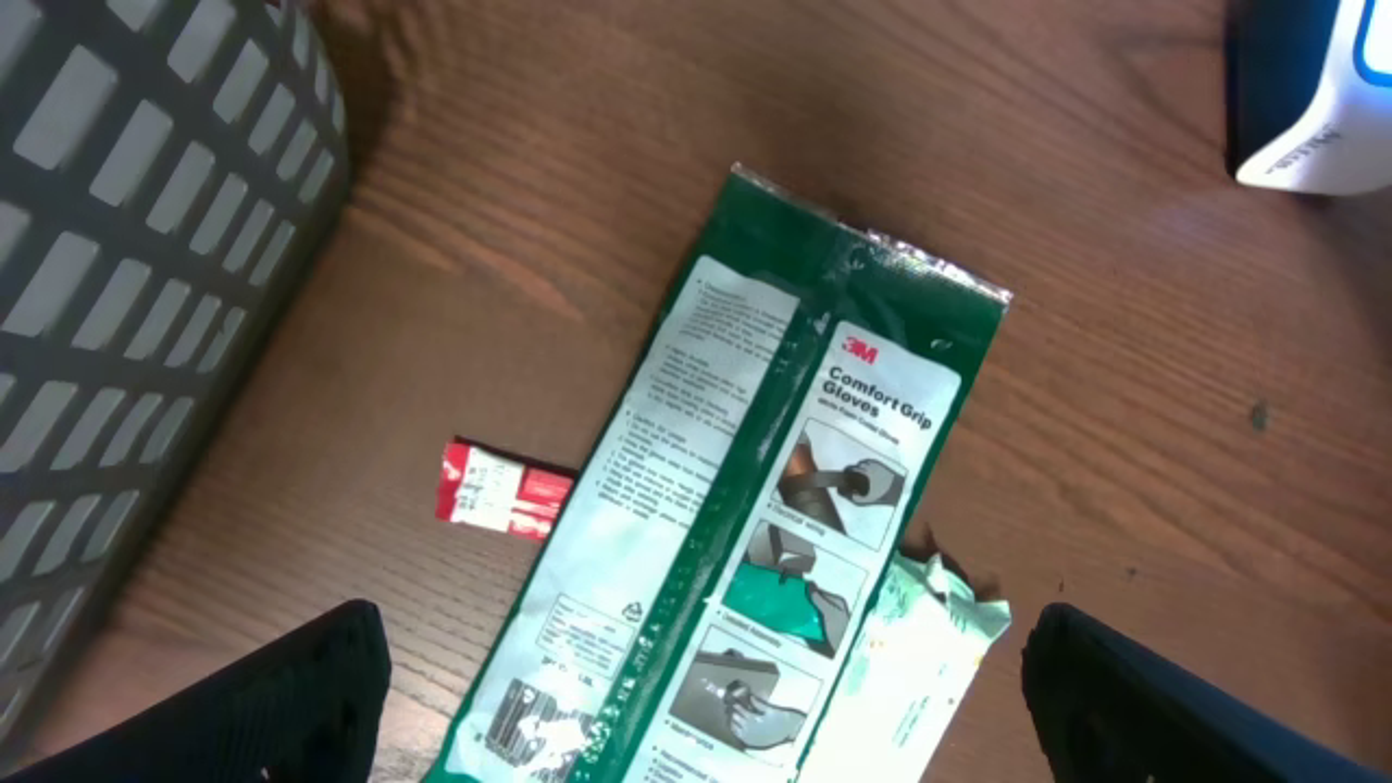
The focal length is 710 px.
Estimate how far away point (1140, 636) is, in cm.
33.7
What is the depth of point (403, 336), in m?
0.31
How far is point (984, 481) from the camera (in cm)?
33.8
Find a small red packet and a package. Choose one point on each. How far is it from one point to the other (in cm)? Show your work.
Small red packet: at (505, 492), depth ≈ 30.9 cm
Package: at (660, 673), depth ≈ 28.2 cm
Gap in the image plane ≈ 9.7 cm
Depth gap = 30.9 - 28.2 = 2.7 cm
Distance = sqrt(gap in the image plane^2 + depth gap^2) = sqrt(9.7^2 + 2.7^2) = 10.1 cm
